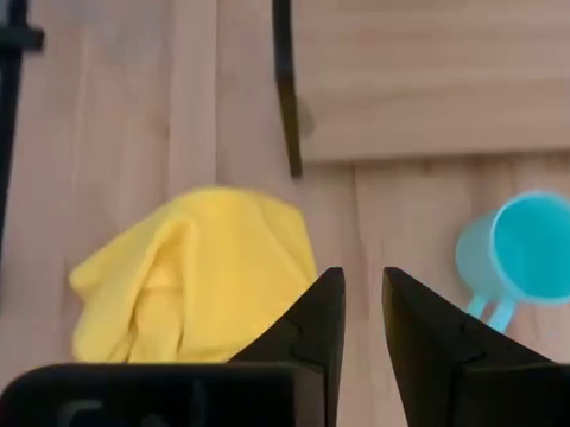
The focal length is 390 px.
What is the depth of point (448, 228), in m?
0.382
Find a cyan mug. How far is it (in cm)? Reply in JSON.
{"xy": [526, 248], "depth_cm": 37.6}
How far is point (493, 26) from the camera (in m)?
0.381
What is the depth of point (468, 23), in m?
0.380
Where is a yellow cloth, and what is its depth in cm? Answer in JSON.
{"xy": [196, 279], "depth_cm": 31.3}
